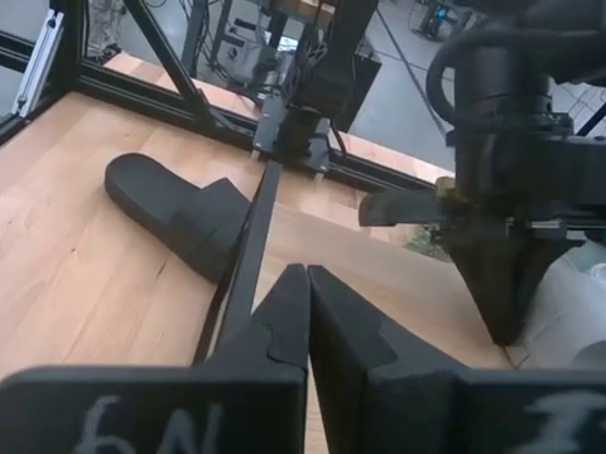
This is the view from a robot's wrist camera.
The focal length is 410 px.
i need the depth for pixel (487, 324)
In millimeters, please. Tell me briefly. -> Around 291 mm.
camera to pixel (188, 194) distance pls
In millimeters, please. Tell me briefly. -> 458 mm, roughly.
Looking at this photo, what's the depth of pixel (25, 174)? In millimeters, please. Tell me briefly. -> 431 mm or so.
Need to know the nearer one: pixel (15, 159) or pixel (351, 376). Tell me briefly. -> Pixel (351, 376).
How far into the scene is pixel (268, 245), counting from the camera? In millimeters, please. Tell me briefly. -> About 278 mm from the camera.
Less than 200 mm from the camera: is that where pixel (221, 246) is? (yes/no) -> no
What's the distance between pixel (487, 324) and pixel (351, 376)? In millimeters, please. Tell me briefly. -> Close to 256 mm.
